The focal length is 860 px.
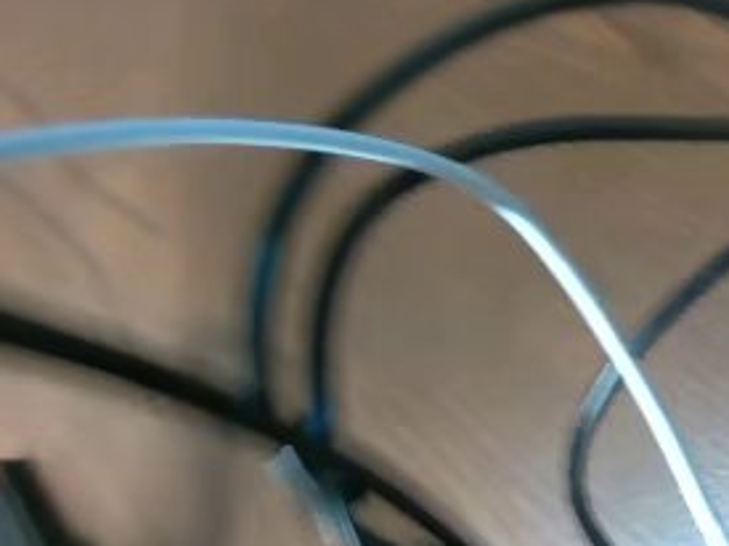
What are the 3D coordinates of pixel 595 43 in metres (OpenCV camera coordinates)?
(0.085, -0.084, 0.314)

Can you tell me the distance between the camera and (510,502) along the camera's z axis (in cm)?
31.1

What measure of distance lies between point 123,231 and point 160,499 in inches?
6.73

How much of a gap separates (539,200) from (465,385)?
7.8cm

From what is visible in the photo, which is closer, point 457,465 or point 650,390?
point 650,390

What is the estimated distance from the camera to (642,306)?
0.925 feet

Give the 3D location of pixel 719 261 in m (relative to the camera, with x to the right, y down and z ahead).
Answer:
(0.114, -0.004, 0.263)

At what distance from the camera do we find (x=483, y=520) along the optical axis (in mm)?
319

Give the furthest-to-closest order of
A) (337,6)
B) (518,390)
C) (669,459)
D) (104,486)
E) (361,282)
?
(104,486)
(337,6)
(361,282)
(518,390)
(669,459)

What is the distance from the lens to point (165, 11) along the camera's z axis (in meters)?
0.56

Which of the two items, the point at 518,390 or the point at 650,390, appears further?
the point at 518,390

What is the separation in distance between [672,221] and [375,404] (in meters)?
0.15

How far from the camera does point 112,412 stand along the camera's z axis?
0.55 m

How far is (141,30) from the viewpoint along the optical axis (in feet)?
1.91

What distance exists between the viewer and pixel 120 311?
55.3 cm

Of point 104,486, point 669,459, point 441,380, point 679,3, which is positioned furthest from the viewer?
point 104,486

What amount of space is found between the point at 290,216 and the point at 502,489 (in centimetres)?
18.5

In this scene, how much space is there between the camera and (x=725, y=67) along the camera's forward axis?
10.73 inches

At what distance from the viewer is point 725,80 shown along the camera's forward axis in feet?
0.89

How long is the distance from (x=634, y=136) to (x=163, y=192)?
1.046 feet

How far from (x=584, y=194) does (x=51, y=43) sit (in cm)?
50.2

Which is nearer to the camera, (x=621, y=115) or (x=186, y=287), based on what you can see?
(x=621, y=115)

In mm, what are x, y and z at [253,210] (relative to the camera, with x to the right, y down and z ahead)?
(-55, -31, 462)
